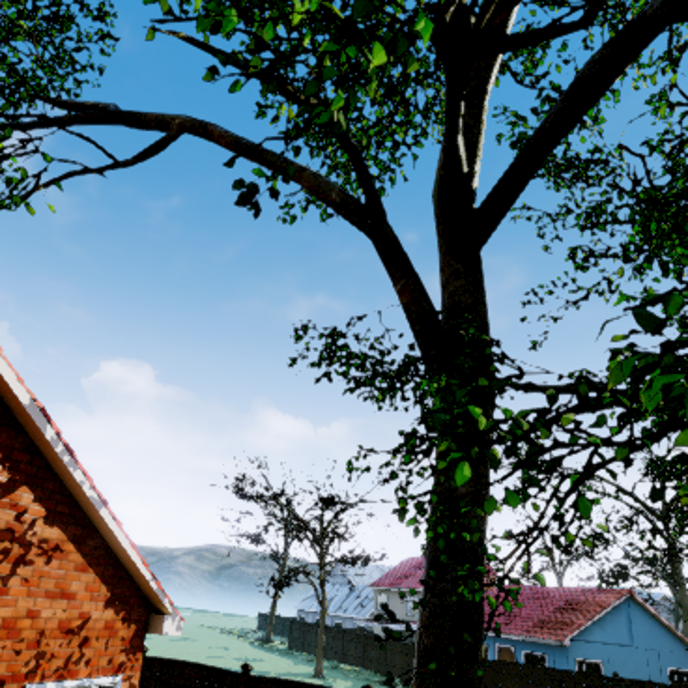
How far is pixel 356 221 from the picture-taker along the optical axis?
9637 mm

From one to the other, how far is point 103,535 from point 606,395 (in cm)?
728

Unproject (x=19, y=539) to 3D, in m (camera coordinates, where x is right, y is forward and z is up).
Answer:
(-4.16, 6.97, -2.50)

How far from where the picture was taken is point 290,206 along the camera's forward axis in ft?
54.8

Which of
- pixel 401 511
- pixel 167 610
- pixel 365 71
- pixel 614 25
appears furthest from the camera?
pixel 614 25

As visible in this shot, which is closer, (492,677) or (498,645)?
(492,677)

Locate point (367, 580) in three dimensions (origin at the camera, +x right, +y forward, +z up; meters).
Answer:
(2.20, 73.33, -28.96)

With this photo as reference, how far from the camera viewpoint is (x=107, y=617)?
331 inches

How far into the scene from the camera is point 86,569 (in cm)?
808

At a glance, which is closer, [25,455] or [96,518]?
[25,455]

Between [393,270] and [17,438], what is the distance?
19.0 feet

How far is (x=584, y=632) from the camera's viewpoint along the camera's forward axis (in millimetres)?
36924

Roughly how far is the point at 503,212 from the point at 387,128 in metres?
7.24

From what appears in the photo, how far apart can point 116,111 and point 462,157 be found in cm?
623

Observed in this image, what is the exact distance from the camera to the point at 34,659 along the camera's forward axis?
7028 mm

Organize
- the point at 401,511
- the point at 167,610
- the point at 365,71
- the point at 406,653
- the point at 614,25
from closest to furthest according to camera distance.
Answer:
the point at 365,71
the point at 401,511
the point at 167,610
the point at 614,25
the point at 406,653

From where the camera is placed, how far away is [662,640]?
39495 mm

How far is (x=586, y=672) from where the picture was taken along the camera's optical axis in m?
33.0

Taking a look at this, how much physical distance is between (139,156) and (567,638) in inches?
1425

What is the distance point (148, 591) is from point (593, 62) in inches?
392

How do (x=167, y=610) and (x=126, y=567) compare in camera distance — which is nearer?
(x=126, y=567)

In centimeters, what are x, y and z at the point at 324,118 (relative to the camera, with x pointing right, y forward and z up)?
(-21, 490, 180)

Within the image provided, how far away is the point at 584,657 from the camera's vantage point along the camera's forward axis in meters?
36.3
